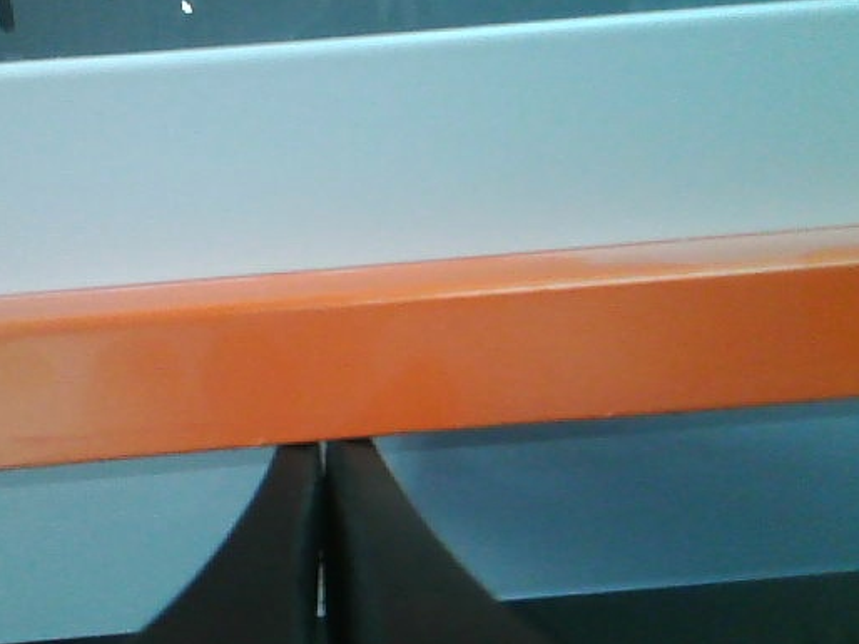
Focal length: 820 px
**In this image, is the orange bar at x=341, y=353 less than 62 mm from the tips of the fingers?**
Yes

